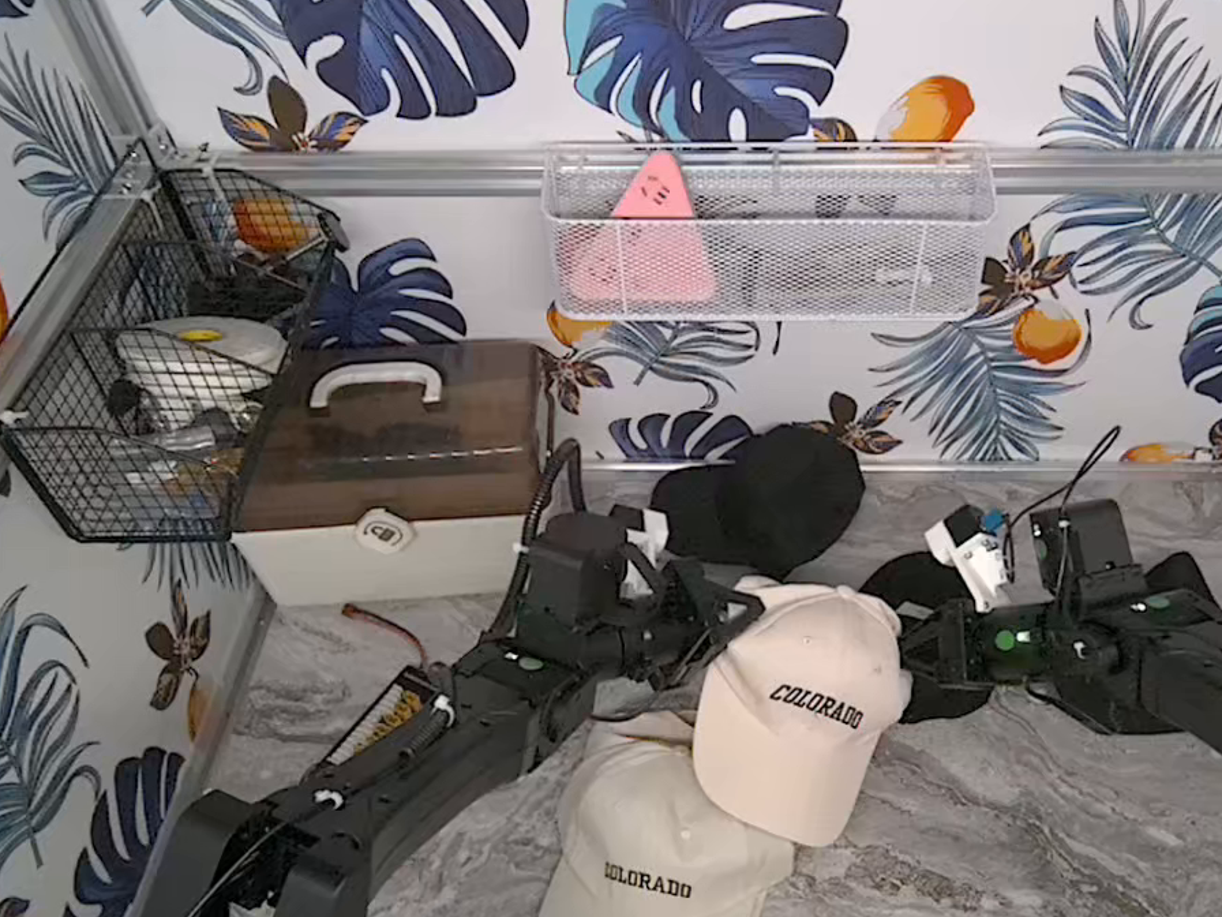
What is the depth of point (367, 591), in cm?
109.2
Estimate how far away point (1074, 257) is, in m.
1.046
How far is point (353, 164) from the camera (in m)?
0.973
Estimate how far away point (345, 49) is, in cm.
88.1
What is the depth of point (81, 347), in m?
0.796
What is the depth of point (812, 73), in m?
0.893
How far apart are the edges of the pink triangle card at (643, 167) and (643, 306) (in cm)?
11.9
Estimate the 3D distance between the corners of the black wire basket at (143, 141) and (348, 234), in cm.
19.3
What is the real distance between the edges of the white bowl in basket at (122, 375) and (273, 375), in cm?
12.3
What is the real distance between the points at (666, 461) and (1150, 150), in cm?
62.2
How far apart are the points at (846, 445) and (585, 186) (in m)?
0.460
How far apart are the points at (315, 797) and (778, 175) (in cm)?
68.9
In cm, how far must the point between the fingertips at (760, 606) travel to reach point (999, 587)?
19.5
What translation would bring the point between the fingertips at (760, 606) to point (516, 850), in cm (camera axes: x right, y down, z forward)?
-22.2, 22.6, 8.3
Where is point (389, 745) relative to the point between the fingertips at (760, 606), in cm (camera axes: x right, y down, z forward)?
-21.1, 7.0, -29.6
